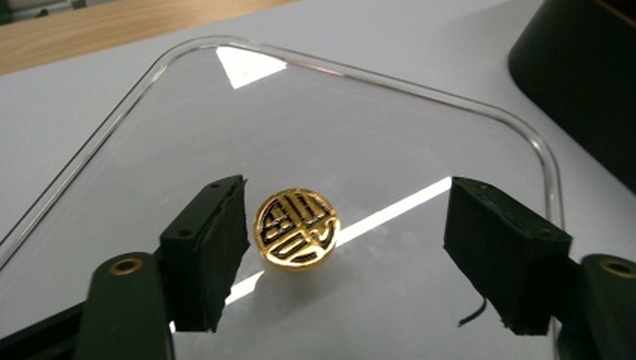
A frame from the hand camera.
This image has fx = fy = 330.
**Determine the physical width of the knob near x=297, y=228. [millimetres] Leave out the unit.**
34

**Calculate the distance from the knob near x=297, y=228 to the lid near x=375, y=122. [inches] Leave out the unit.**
3.7

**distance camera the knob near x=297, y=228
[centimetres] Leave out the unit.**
13.5

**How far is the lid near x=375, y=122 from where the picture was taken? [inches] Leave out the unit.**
7.8

